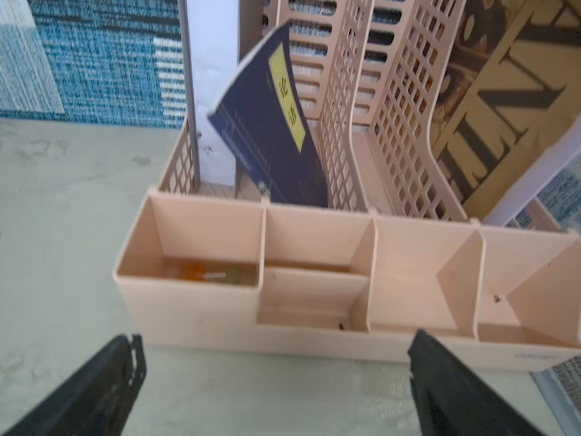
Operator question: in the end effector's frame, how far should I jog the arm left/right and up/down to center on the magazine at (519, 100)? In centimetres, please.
The in-plane displacement from the gripper axis to the magazine at (519, 100) amounts to 17.6 cm to the right and 4.5 cm up.
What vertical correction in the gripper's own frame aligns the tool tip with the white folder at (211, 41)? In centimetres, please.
The up/down offset of the white folder at (211, 41) from the tool axis, in the tool frame, is 8.0 cm up.
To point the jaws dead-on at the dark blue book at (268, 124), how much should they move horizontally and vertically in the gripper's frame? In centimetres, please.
The in-plane displacement from the gripper axis to the dark blue book at (268, 124) amounts to 0.7 cm to the left and 2.6 cm up.
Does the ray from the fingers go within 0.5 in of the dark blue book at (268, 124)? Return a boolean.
false
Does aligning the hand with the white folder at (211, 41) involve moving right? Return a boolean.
false
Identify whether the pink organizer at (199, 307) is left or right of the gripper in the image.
Left, no doubt.
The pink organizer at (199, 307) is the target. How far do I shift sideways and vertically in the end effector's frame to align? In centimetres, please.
Move the gripper 4.7 cm to the left and 5.5 cm down.
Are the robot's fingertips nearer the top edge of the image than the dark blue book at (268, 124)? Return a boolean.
False.
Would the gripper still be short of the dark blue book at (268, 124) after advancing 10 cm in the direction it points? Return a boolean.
true
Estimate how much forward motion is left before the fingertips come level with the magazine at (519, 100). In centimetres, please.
15.8 cm forward.
